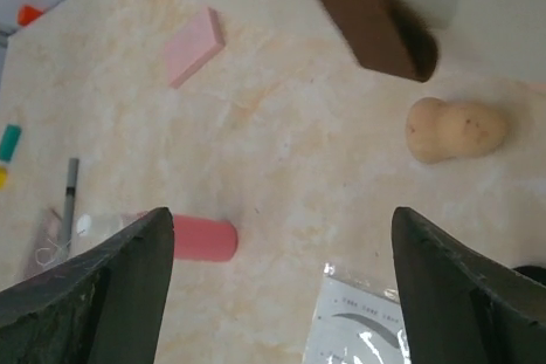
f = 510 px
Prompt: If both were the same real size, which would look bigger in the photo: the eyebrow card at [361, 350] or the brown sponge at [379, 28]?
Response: the brown sponge

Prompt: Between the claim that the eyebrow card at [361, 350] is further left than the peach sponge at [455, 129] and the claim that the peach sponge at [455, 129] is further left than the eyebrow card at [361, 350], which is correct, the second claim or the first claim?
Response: the first claim

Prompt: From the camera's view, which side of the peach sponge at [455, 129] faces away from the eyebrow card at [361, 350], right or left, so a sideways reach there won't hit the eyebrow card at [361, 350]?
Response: right

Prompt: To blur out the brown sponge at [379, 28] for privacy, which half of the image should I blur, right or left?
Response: right

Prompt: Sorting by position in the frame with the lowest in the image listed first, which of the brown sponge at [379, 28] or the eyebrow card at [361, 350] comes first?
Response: the eyebrow card

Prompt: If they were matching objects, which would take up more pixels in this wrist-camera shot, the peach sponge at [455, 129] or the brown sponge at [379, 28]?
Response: the brown sponge

